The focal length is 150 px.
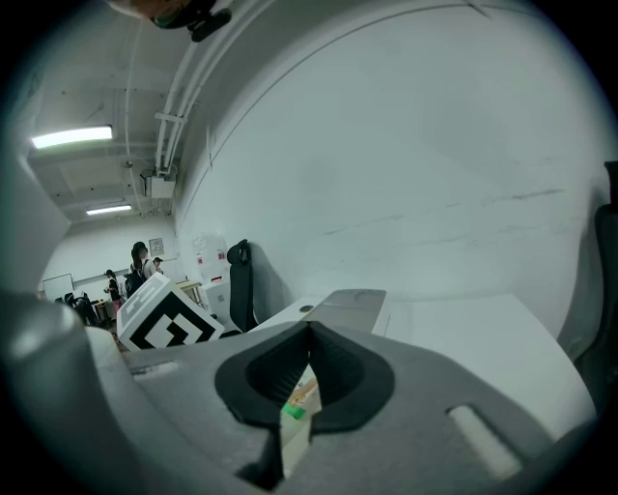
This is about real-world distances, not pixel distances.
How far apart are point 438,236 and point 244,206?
44.44 inches

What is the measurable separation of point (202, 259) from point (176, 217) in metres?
3.47

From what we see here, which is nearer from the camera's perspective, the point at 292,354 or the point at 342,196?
the point at 292,354

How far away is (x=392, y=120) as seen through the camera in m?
0.40

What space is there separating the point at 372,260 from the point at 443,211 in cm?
31.1

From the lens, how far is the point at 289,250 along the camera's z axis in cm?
80.0

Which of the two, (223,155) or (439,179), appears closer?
(439,179)

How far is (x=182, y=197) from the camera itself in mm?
2374

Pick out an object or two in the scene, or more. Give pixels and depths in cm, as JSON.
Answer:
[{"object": "lid", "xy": [350, 307], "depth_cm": 39.2}]

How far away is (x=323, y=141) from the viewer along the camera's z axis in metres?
0.58

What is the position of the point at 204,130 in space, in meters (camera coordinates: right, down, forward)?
(-1.497, -1.641, 1.443)

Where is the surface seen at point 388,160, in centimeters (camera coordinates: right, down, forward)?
(28.3, -31.5, 44.7)

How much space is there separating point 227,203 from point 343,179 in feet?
3.51

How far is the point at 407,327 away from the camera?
0.34 meters

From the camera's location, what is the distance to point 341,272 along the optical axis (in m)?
0.63

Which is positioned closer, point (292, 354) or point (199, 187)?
point (292, 354)

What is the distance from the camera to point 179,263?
3.71 m

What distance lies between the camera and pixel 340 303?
432 mm
